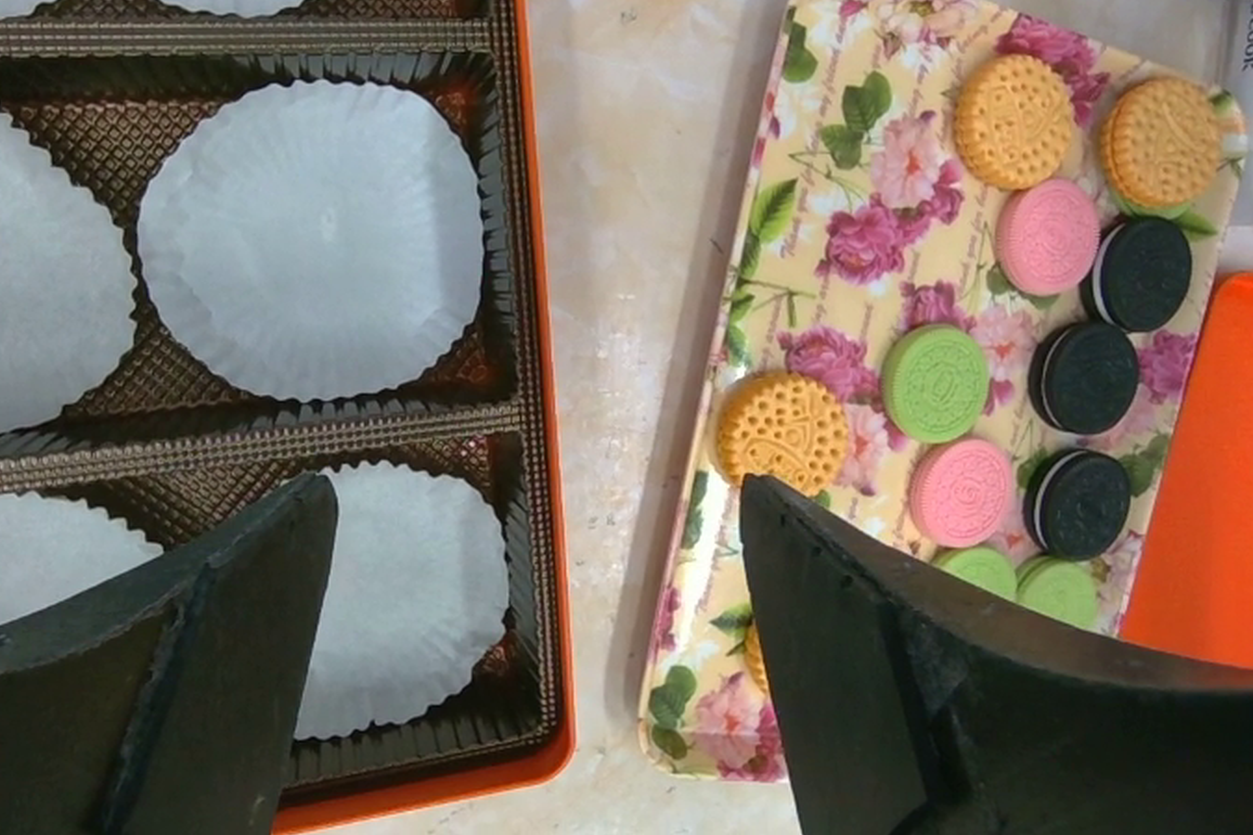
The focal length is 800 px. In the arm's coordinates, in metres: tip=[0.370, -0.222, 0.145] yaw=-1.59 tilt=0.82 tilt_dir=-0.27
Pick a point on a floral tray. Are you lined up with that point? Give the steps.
Floral tray: pixel (864, 262)
Spot straight below the gripper: (461, 437)
Error right in the image ≈ 0.158 m
Error up in the image ≈ 0.055 m
Image right, in the arm's axes = (cos(yaw), sin(yaw)) = (cos(-1.59), sin(-1.59)) = (-0.019, -1.000)
Image up, in the arm's axes = (-sin(yaw), cos(yaw)) = (1.000, -0.019)
Move = error right × image right + error up × image up = 0.158 × (-0.019, -1.000) + 0.055 × (1.000, -0.019) = (0.052, -0.159) m
Target = tip + move = (0.370, -0.222) + (0.052, -0.159) = (0.422, -0.381) m
Length of the move = √(0.052² + (-0.159)²) = 0.167 m
Lined up (within 0.02 m)? 0.167 ≥ 0.02, so no
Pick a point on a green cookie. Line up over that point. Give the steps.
Green cookie: pixel (934, 368)
Spot straight below the gripper: (461, 437)
Error right in the image ≈ 0.185 m
Error up in the image ≈ 0.016 m
Image right, in the arm's axes = (cos(yaw), sin(yaw)) = (cos(-1.59), sin(-1.59)) = (-0.019, -1.000)
Image up, in the arm's axes = (-sin(yaw), cos(yaw)) = (1.000, -0.019)
Move = error right × image right + error up × image up = 0.185 × (-0.019, -1.000) + 0.016 × (1.000, -0.019) = (0.012, -0.185) m
Target = tip + move = (0.370, -0.222) + (0.012, -0.185) = (0.382, -0.407) m
Length of the move = √(0.012² + (-0.185)²) = 0.185 m
Lined up before moving (within 0.02 m)? 0.185 ≥ 0.02, so no
